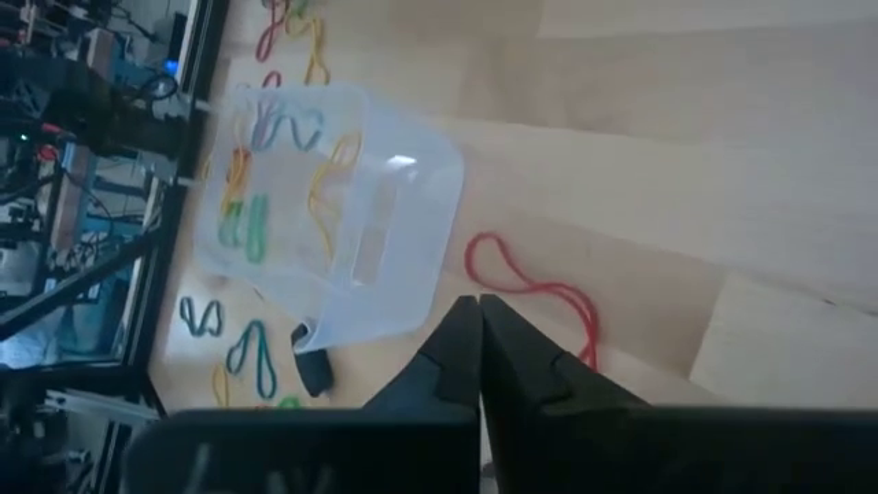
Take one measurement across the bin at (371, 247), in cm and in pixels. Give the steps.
Real span ≈ 19.8 cm
Edges: (296, 317), (358, 89)
Span in the image = √((358 - 296)² + (317 - 89)²) = 236 px
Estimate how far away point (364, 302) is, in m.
0.319
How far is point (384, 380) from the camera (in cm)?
29.5
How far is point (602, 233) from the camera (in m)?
0.205
